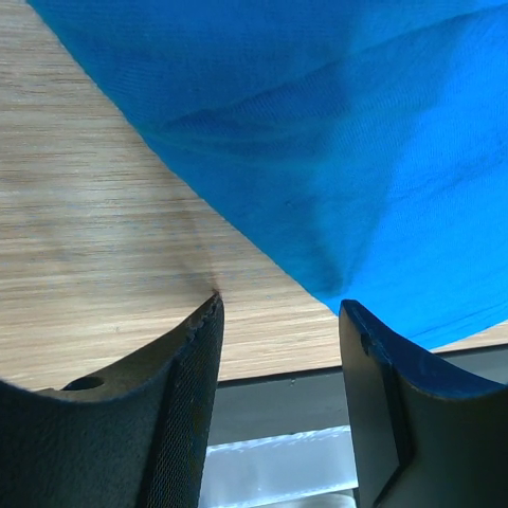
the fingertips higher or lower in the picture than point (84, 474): Higher
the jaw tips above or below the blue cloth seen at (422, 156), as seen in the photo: Below
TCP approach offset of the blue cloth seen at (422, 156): 7 millimeters
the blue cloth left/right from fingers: Right 37 millimeters
